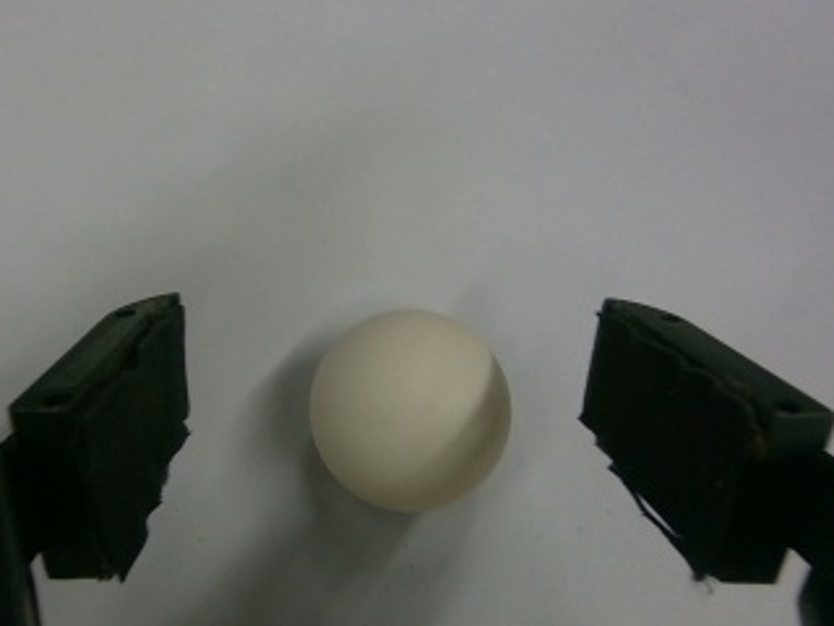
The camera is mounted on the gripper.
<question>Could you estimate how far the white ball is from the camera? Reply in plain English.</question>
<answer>Depth: 3.9 inches.</answer>
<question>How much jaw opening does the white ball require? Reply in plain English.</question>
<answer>1.5 inches wide.</answer>
